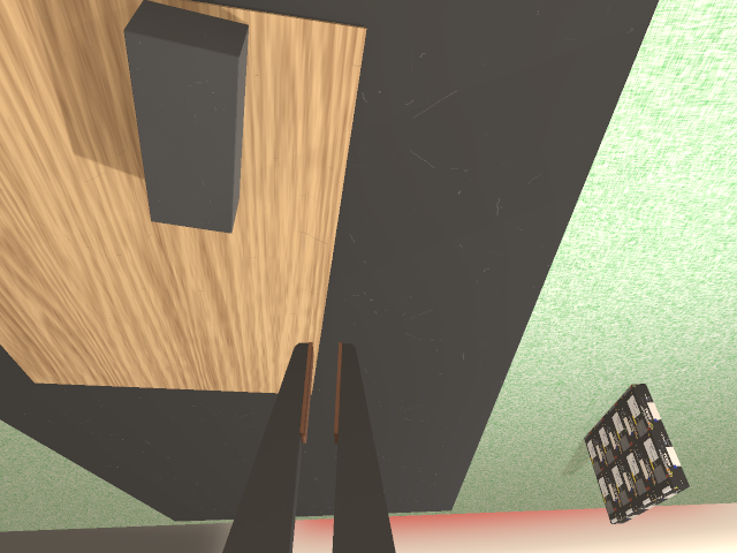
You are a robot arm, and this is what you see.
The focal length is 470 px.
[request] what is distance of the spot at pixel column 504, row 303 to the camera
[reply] About 33.5cm.
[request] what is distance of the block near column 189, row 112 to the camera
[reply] About 18.1cm.
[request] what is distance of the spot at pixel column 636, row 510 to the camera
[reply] About 219.6cm.
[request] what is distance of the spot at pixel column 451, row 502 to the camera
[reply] About 79.4cm.
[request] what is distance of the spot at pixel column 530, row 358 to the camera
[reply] About 194.7cm.
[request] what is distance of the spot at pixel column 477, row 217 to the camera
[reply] About 26.7cm.
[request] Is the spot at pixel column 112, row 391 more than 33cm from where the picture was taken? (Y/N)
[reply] Y.
